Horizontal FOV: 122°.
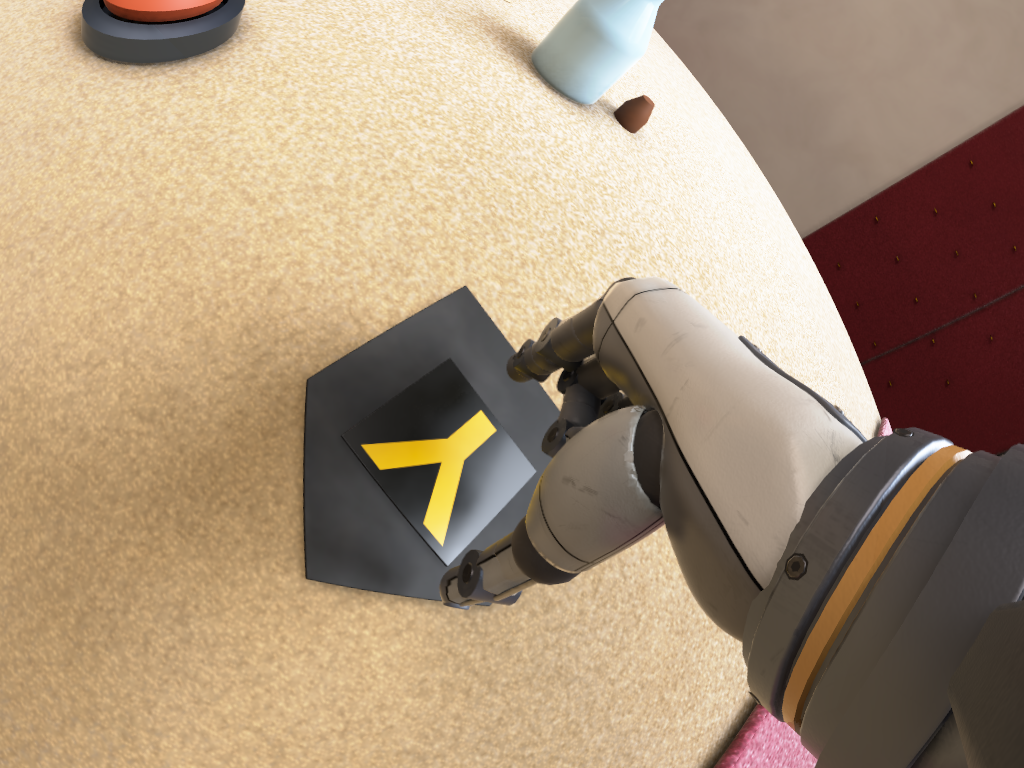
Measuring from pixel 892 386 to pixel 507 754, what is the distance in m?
2.123

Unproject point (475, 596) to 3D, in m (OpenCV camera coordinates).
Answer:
(-0.012, 0.067, 0.142)

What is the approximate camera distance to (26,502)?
108 millimetres

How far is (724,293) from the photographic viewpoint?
1.530 ft

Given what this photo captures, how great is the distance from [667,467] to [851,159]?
2.220 metres

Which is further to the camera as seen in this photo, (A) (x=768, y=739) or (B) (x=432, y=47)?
(B) (x=432, y=47)

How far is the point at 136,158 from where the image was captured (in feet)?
0.567

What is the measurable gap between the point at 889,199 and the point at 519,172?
6.317 ft

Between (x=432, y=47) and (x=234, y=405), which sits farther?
(x=432, y=47)

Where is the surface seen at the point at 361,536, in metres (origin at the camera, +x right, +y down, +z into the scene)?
(-0.062, 0.062, 0.183)

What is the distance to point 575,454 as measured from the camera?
0.105 metres

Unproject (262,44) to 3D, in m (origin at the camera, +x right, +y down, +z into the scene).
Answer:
(-0.173, -0.235, 0.241)

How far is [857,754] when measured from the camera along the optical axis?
3.5cm

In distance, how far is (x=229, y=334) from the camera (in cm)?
18.1

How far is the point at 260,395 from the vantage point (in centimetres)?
18.1

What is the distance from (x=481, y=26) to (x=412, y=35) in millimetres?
118

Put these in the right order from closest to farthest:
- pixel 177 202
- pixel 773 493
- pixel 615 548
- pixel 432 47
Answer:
pixel 773 493 < pixel 615 548 < pixel 177 202 < pixel 432 47

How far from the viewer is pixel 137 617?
0.400ft

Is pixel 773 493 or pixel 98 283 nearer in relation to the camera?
pixel 773 493

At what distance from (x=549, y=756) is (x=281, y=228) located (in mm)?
296

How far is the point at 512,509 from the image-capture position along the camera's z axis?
0.748 feet

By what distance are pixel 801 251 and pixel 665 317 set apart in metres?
0.876

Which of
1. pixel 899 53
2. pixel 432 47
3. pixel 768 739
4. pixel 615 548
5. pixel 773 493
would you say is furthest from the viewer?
pixel 899 53
